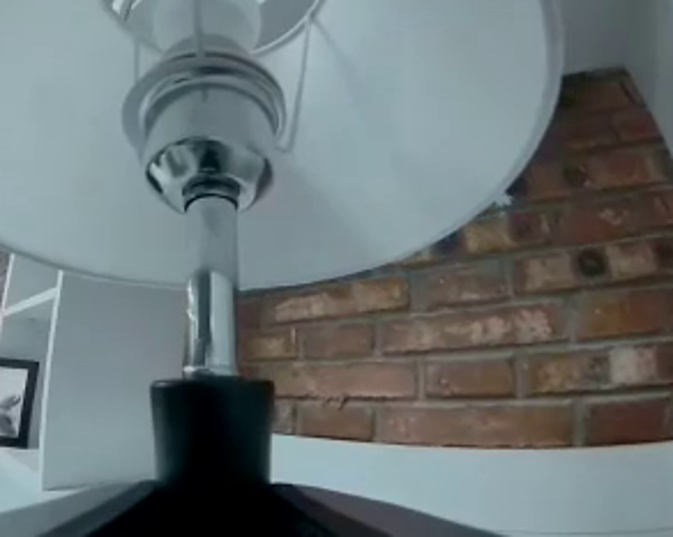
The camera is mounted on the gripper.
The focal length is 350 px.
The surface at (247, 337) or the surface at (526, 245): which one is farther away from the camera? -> the surface at (247, 337)
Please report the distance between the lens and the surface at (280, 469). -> 0.401 m
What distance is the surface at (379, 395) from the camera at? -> 0.454 m
